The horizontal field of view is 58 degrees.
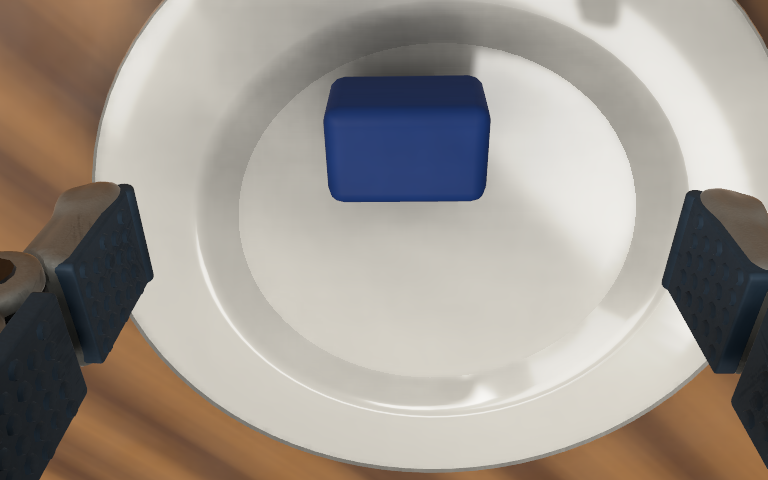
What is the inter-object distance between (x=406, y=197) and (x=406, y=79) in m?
0.03

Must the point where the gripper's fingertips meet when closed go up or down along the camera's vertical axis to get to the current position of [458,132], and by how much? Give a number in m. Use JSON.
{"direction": "up", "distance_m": 0.024}

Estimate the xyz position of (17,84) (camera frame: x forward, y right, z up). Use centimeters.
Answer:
(20.3, -10.8, 4.6)

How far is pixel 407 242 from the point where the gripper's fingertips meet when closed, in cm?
8.5

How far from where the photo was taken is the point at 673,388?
24.5 cm

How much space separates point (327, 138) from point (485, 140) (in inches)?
1.48

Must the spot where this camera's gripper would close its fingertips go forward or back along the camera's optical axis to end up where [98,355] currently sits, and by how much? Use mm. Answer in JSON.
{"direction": "back", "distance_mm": 18}

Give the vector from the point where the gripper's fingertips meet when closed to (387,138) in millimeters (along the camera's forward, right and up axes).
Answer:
(23, -4, 22)

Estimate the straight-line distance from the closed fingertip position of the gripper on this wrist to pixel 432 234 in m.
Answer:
0.08

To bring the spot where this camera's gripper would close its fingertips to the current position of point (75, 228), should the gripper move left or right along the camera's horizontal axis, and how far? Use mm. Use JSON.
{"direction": "left", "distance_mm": 58}

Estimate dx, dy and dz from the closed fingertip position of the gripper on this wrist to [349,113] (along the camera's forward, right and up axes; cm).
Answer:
(2.1, -1.3, 2.8)

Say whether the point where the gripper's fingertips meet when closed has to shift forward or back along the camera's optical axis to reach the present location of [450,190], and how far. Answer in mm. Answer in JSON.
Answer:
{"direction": "forward", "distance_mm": 31}

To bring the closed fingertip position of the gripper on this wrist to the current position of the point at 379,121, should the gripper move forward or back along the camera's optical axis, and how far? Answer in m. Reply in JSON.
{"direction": "forward", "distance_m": 0.021}

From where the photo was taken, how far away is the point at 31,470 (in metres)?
0.10

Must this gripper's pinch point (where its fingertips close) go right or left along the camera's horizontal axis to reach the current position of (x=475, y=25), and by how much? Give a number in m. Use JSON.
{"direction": "right", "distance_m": 0.019}

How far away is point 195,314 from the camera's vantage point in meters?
0.23

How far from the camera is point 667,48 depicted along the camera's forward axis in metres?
0.18

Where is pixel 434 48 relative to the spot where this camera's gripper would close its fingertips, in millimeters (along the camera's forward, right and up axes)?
(48, 9, 51)

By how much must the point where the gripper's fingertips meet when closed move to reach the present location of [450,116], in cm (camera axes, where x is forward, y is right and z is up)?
(2.0, 1.1, 2.7)

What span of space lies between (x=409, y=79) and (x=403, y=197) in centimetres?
3.0
